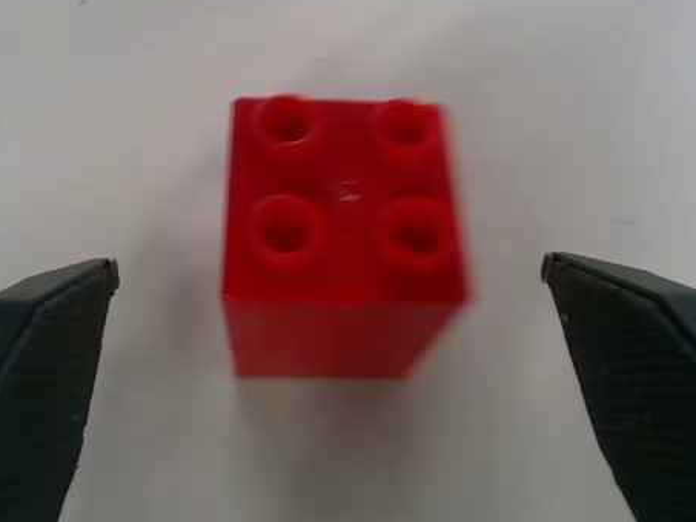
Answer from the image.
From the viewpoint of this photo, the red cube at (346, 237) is 87 mm away.
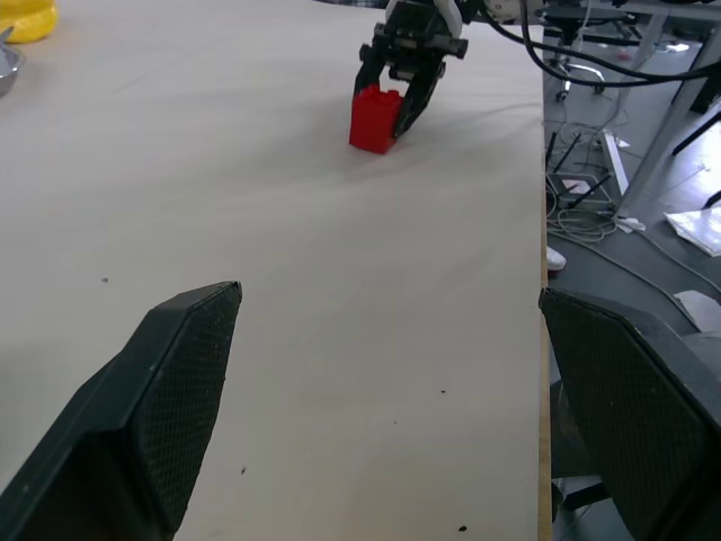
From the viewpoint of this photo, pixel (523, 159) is 346 mm away.
